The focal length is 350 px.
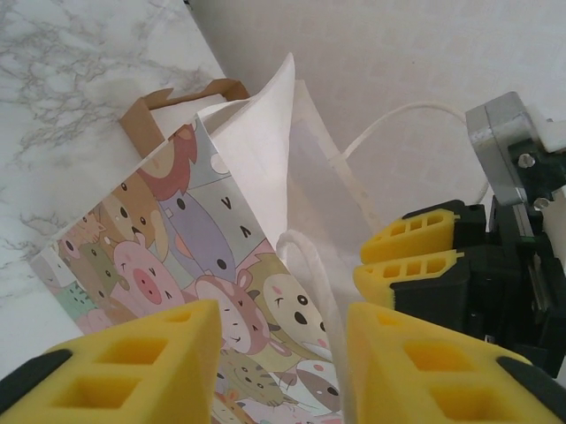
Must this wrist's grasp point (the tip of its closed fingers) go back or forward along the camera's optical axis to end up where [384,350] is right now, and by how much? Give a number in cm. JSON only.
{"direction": "back", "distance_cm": 2.9}

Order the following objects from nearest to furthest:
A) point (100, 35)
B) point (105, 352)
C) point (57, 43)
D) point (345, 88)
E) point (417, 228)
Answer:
point (105, 352), point (417, 228), point (57, 43), point (100, 35), point (345, 88)

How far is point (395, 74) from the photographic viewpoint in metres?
0.564

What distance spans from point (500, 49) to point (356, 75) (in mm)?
211

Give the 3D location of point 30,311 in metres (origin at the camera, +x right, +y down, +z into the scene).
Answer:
(-0.218, 0.088, 0.298)

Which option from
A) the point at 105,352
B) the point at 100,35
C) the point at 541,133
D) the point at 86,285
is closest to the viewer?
the point at 105,352

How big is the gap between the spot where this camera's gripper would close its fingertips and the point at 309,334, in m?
0.074

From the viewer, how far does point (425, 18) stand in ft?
1.694

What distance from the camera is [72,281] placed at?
11.32 inches

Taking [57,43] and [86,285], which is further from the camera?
[57,43]

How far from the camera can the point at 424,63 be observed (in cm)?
53.7

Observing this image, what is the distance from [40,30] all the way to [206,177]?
0.397 metres

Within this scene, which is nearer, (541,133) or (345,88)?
(541,133)

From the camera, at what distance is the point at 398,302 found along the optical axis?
0.589ft

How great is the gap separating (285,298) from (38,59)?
16.21 inches

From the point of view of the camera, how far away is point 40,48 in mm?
390

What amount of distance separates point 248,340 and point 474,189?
1.691 feet

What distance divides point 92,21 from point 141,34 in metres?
0.074

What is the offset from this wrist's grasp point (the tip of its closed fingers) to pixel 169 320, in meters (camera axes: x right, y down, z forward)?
(-0.026, -0.005, -0.017)

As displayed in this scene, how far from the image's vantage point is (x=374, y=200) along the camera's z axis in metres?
0.657

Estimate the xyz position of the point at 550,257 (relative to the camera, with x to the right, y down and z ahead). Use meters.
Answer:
(0.123, 0.021, 0.157)

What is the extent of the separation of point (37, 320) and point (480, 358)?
0.350m

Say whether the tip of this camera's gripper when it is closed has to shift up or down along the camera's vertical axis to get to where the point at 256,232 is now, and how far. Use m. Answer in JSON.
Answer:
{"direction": "up", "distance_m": 0.020}

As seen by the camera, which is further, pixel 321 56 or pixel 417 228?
pixel 321 56

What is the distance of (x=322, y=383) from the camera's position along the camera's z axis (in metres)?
0.178

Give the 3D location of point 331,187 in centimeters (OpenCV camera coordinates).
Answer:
(3.6, -1.7, 25.2)

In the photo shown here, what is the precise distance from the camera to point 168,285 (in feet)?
0.662
